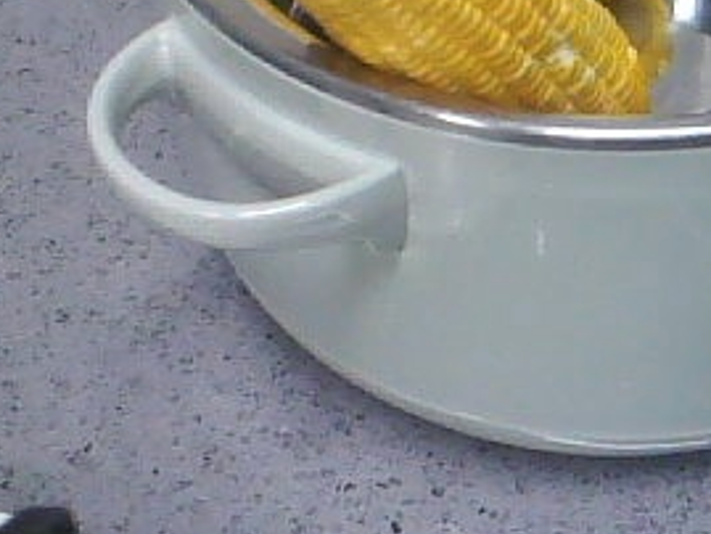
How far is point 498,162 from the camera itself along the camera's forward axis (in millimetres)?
251

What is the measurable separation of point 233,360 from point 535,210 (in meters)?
0.150

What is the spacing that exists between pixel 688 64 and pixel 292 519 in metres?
0.180

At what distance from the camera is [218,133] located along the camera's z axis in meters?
0.292

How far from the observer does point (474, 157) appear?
0.252m

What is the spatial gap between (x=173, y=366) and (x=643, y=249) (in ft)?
0.559

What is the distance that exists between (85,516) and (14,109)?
16.7 cm

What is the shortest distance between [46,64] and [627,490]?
0.857 ft

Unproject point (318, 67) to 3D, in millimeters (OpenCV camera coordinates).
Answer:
(-7, -40, 263)

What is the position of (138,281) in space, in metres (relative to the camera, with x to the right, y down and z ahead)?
(-0.065, 0.004, 0.409)

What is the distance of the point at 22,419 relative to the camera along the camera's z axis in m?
0.382

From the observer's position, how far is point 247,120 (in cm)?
28.0

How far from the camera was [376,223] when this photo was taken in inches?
10.54

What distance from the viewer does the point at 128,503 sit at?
1.180 feet

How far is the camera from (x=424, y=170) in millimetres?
260

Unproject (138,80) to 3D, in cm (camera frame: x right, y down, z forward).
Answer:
(-4.6, -4.0, 28.9)

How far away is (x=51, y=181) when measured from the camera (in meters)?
0.441

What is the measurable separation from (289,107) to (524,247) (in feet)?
0.185
